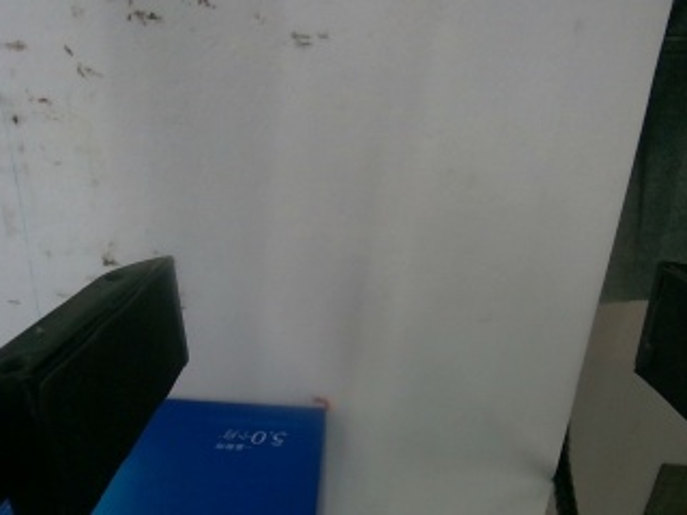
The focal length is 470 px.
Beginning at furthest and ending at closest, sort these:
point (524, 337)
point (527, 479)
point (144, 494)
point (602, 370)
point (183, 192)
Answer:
1. point (602, 370)
2. point (527, 479)
3. point (524, 337)
4. point (183, 192)
5. point (144, 494)

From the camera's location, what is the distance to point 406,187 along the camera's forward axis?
0.226m

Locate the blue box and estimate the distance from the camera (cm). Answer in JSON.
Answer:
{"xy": [241, 455], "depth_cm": 22.6}

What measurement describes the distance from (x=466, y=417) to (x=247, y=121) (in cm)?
20.0

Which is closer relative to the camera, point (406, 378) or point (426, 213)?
point (426, 213)

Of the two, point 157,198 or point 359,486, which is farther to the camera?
point 359,486

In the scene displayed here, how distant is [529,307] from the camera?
0.245 metres

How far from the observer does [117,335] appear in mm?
73

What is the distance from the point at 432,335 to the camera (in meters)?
0.251

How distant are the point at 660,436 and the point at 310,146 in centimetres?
120.8

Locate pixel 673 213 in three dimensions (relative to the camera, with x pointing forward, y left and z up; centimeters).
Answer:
(36.5, -26.8, 3.6)

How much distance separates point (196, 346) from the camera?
10.03 inches

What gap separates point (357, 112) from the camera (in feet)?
0.708

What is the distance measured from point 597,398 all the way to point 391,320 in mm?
980

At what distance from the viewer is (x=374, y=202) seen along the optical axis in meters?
0.229

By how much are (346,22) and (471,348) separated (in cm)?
17.5

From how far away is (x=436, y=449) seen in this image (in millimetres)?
274

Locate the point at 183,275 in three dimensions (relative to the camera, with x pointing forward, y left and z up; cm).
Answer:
(24.2, 8.2, -0.9)
